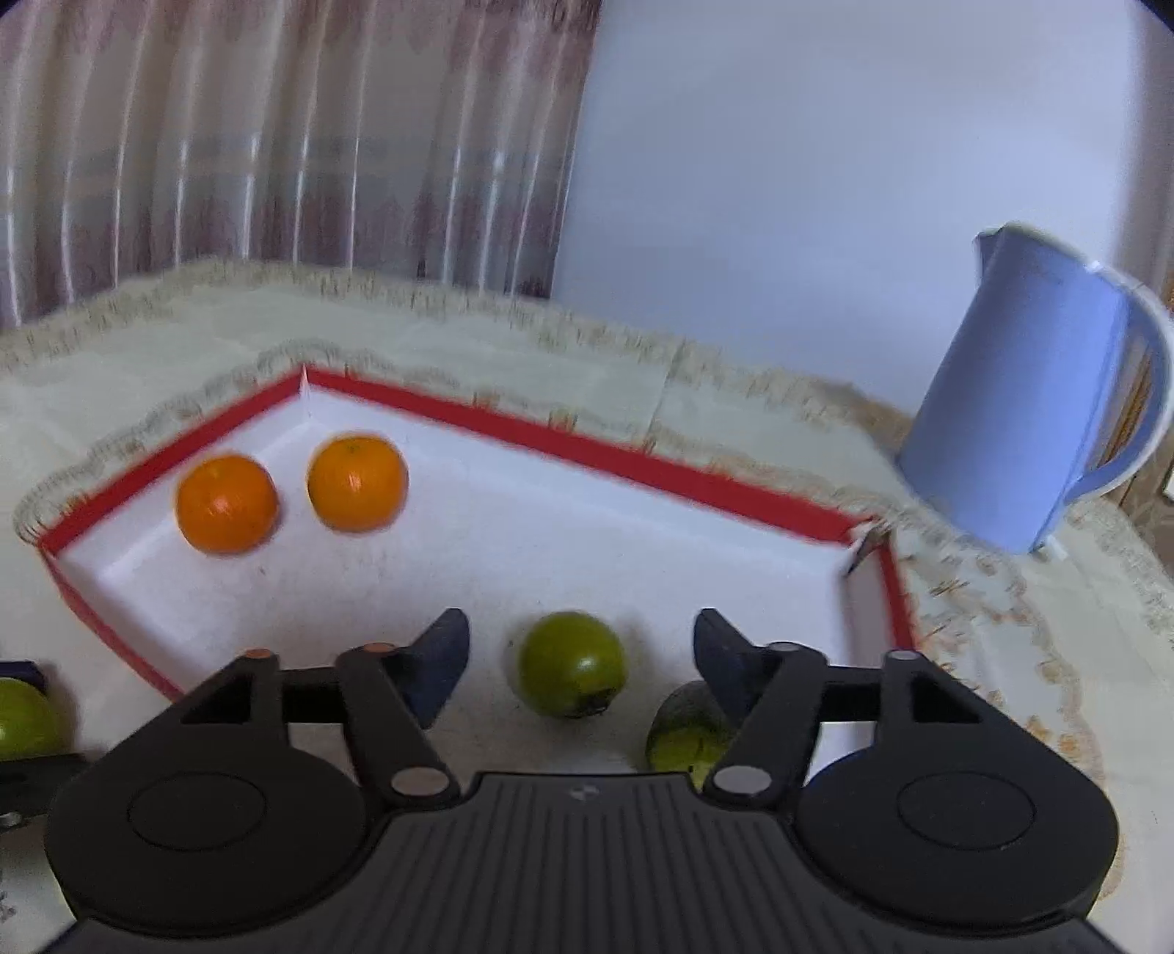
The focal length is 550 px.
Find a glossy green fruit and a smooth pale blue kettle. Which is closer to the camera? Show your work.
Glossy green fruit: pixel (573, 663), depth ≈ 15.7 cm
Smooth pale blue kettle: pixel (1028, 410), depth ≈ 28.8 cm
Compare the depths: 15.7 < 28.8
Closer to the camera: glossy green fruit
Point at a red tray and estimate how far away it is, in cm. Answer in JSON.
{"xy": [587, 447], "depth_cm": 26.0}
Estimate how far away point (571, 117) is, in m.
1.056
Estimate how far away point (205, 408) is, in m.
0.285
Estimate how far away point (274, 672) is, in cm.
7.8
